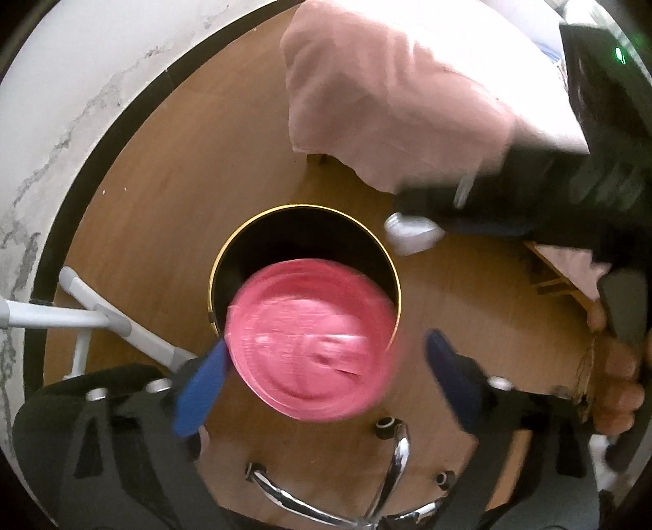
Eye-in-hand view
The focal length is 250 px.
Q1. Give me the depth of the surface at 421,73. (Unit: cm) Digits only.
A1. 22.9

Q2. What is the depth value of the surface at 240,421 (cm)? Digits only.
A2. 51.6

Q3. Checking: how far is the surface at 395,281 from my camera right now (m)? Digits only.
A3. 0.347

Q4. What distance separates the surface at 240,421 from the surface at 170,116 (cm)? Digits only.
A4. 94.6

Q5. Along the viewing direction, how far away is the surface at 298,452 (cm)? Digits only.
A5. 52.0

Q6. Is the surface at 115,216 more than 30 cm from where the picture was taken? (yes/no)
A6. Yes.

